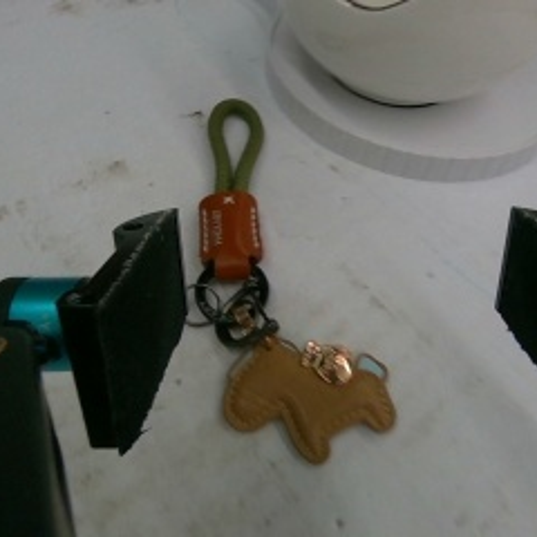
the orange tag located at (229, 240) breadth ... 2.2 cm.
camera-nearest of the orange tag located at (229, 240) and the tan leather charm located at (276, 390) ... The tan leather charm.
